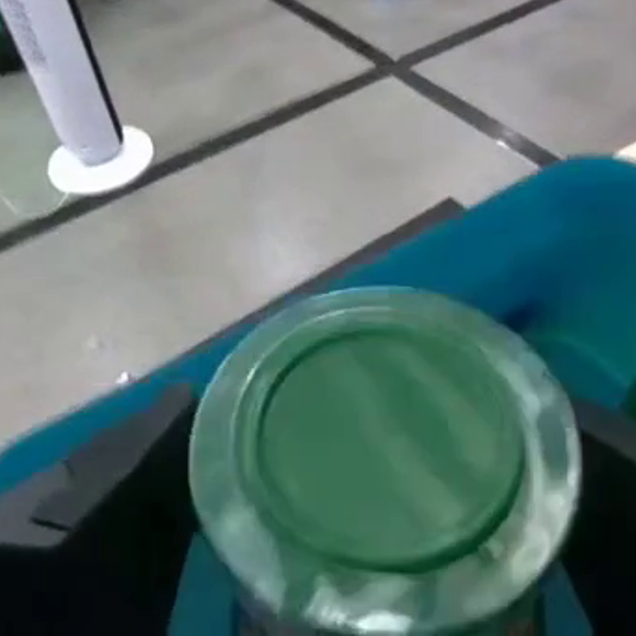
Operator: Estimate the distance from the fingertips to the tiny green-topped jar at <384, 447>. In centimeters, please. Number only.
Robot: 3.4
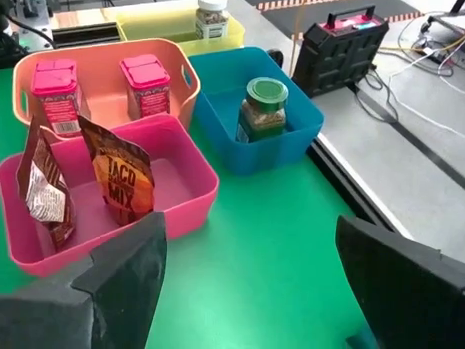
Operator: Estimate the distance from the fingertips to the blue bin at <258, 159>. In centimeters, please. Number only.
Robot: 28.5
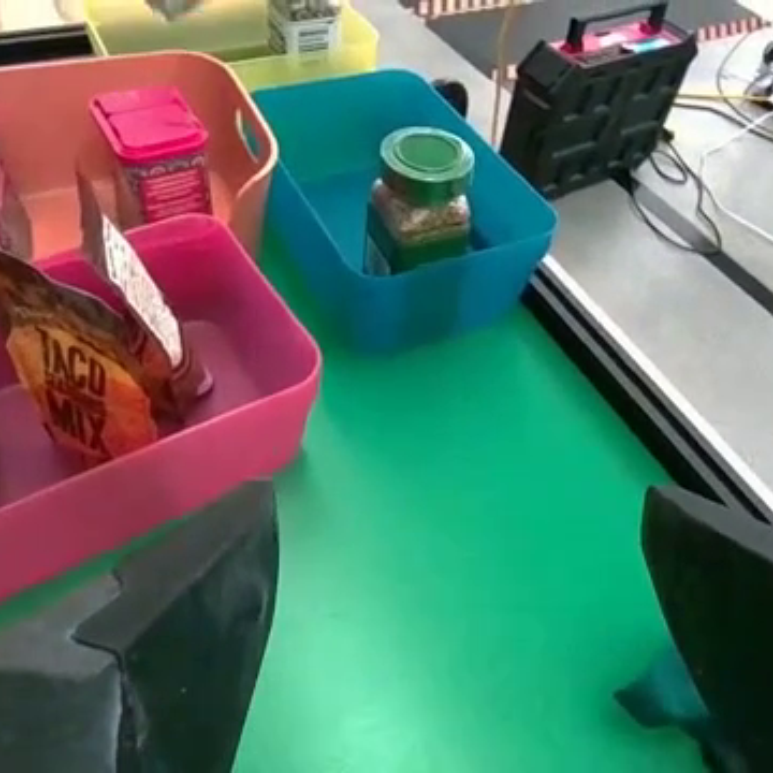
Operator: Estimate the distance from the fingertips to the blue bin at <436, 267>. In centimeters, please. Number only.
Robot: 25.2
